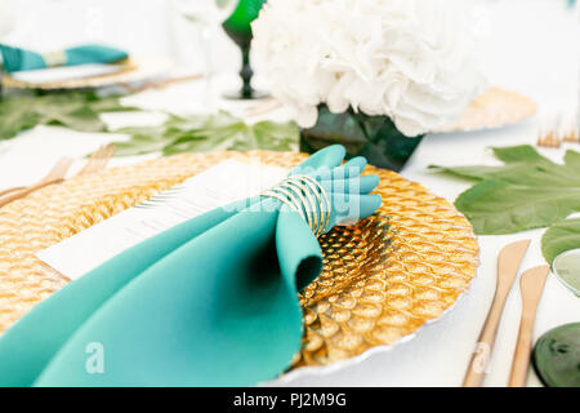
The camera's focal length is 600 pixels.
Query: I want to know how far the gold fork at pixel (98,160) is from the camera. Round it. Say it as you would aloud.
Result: Sixty-one centimetres.
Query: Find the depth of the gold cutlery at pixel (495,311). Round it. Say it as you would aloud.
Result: Thirty-eight centimetres.
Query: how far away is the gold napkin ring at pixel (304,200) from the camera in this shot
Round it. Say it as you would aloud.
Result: Forty centimetres.
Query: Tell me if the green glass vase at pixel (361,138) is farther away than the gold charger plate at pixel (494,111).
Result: Nope.
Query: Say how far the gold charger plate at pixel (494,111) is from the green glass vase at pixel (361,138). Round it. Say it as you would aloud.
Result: Twenty-five centimetres.
